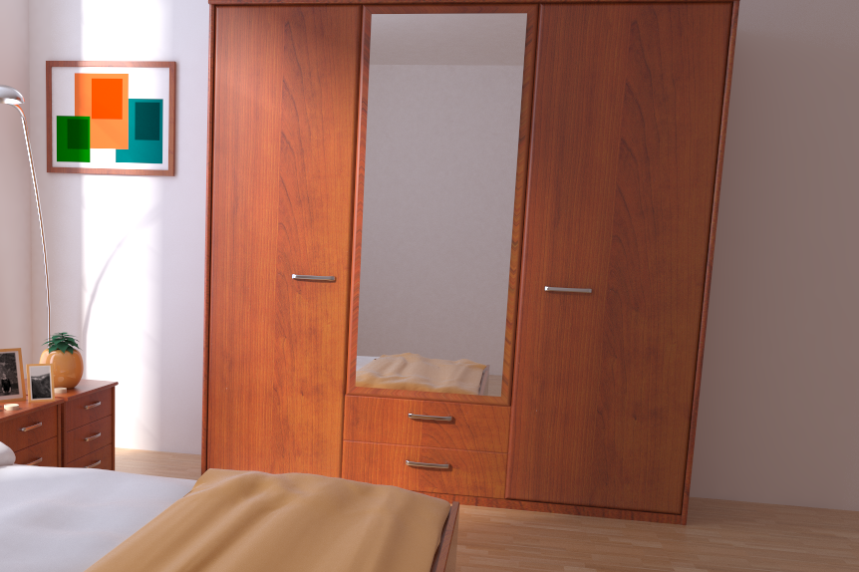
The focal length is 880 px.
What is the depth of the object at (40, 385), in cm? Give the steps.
Edges: (40, 363), (40, 400)
Real size: about 13.5 cm
Size in the image = 400 - 363 = 37 px
Distance from the camera = focal length * real size / size in the image = 880 * 13.5 / 37 = 321.1 cm
